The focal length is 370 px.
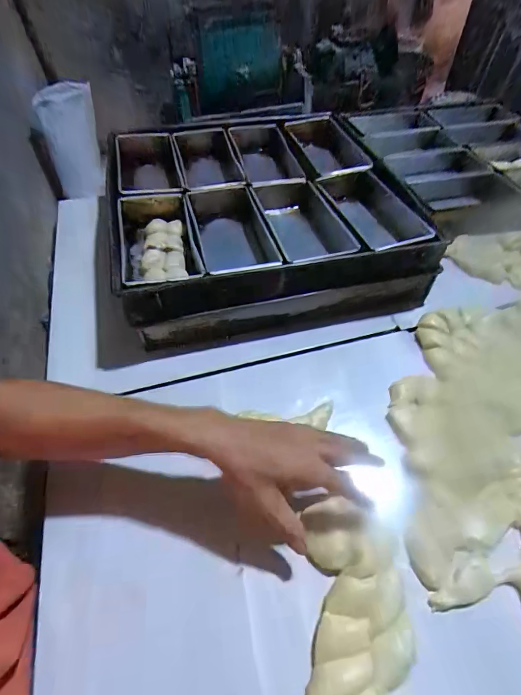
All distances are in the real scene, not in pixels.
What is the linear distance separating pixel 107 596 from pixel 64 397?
202 millimetres

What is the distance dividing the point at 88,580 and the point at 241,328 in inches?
13.06

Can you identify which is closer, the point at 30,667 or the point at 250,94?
the point at 30,667

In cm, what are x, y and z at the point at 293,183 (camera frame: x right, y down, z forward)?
(5.5, -27.5, 61.6)

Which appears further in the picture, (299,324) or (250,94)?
(250,94)

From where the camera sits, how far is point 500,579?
0.355 metres

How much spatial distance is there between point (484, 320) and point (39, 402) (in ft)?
1.937

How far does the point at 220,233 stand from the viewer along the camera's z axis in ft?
2.092

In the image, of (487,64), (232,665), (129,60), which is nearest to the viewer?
(232,665)

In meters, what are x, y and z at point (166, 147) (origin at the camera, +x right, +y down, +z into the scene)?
(-0.181, -0.387, 0.709)

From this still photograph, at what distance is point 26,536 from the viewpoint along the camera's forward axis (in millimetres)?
381

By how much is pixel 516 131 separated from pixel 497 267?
475 millimetres

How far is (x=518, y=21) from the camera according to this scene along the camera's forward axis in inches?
27.82

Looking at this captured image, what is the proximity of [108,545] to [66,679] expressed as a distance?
108mm

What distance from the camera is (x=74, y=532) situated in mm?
384

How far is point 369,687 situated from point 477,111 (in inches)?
42.89

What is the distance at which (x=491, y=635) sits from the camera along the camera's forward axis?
33.8 cm

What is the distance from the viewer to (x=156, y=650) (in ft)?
1.162

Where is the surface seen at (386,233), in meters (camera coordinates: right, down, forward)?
(0.236, -0.215, 0.695)

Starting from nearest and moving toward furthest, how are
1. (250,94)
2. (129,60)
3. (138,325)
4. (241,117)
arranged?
1. (138,325)
2. (129,60)
3. (250,94)
4. (241,117)

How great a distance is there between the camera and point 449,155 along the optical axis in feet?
2.833

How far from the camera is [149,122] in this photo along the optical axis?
74.7 centimetres

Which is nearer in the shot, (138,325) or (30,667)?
(30,667)
